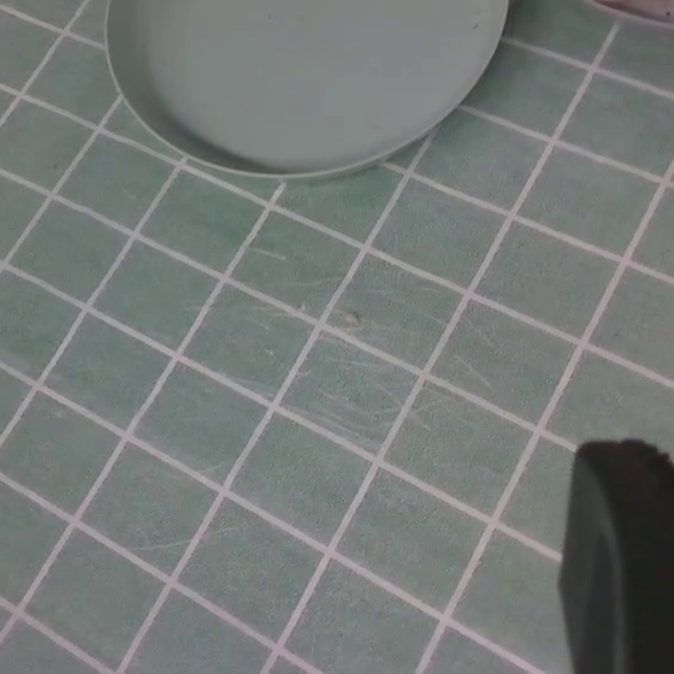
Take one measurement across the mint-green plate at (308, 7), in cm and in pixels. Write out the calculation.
True span ≈ 19.6 cm
Edges: (108, 10), (506, 10)
Span in the image = 506 − 108 = 398 px
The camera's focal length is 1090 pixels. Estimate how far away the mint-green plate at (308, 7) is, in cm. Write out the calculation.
Depth = focal length × true span ÷ span in the image = 1090 × 19.6 ÷ 398 = 53.7 cm
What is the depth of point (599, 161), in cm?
47.6
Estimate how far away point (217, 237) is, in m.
0.503
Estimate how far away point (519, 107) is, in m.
0.496
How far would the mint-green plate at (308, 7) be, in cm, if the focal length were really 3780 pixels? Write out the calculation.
Depth = focal length × true span ÷ span in the image = 3780 × 19.6 ÷ 398 = 186.2 cm
